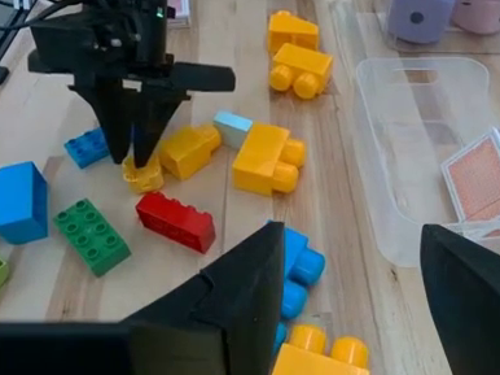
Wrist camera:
Prompt: Suppose a sheet of paper hides the photo's left half. Would most of the blue brick at pixel (x=8, y=210) be hidden?
(a) yes
(b) no
Response: (a) yes

Prompt: Which side edge, right or left, would the blue brick at pixel (x=8, y=210) leave the frame through if it took the shortest horizontal path out?
(a) right
(b) left
Response: (b) left

Prompt: Which direction, right or left, do you sweep the yellow brick at pixel (x=187, y=151) to get it farther from the gripper, as the camera sees it?
(a) right
(b) left
Response: (b) left

Prompt: As seen from the camera, a string stretched from the yellow brick at pixel (x=187, y=151) to the gripper would run in which direction, right or left?
(a) right
(b) left
Response: (a) right

